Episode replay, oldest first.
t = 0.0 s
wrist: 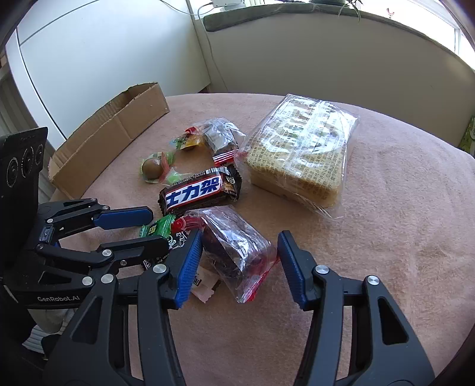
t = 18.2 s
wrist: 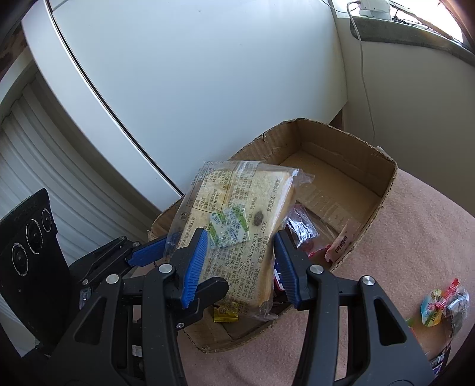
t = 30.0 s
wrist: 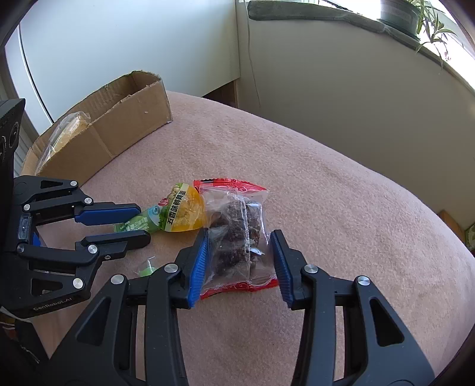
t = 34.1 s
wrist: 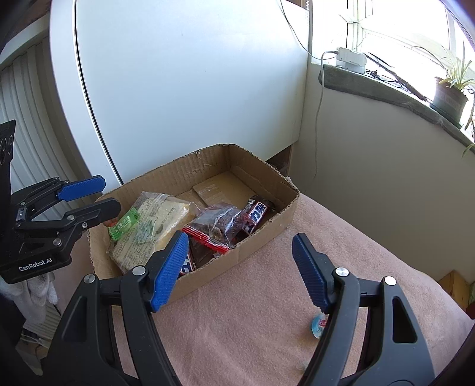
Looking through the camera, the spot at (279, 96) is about 18.6 inches away.
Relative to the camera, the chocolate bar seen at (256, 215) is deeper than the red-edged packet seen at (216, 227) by 2.3 inches.
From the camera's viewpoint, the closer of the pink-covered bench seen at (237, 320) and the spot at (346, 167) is the pink-covered bench seen at (237, 320).
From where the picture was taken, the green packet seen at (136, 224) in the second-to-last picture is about 5.2 inches away.
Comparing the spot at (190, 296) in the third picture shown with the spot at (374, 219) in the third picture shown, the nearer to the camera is the spot at (190, 296) in the third picture shown.
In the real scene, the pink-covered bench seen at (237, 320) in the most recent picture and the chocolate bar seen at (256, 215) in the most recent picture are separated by 5.4 inches, point to point.
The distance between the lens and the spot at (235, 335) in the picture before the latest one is 3.5 inches.
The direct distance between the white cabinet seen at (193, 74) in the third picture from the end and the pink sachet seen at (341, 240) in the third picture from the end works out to 10.5 inches.
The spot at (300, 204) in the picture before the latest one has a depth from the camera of 5.6 inches.
